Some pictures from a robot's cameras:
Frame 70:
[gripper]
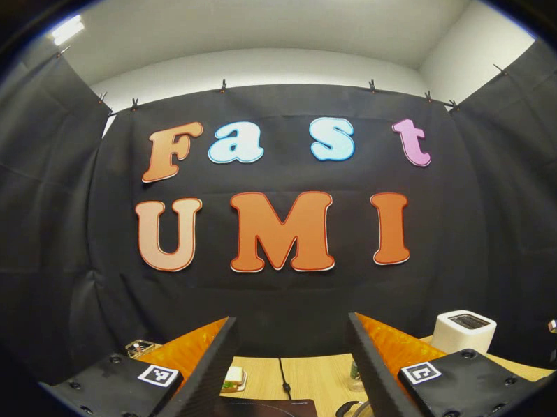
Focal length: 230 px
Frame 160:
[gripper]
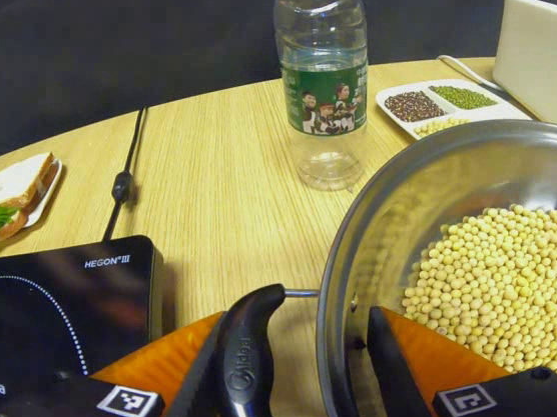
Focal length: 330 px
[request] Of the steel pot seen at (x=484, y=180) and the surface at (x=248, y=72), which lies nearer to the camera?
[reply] the steel pot seen at (x=484, y=180)
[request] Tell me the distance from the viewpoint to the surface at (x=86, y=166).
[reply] about 360 millimetres
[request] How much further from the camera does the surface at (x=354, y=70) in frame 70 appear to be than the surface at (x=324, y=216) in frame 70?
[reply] about 1154 millimetres
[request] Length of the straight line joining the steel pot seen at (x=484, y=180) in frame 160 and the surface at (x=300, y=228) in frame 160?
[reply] about 140 millimetres
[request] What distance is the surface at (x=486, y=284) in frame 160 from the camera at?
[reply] about 161 millimetres
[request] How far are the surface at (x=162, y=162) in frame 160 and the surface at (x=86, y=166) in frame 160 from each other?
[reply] about 123 millimetres
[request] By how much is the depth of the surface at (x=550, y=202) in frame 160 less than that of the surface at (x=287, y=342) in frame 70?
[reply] 506 millimetres
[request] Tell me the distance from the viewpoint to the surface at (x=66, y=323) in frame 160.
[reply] about 141 millimetres
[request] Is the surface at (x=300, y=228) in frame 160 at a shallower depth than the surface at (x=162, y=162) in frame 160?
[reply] yep
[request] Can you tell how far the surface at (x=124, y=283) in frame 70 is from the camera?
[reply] about 744 millimetres
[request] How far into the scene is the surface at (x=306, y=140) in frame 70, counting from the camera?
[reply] about 893 millimetres
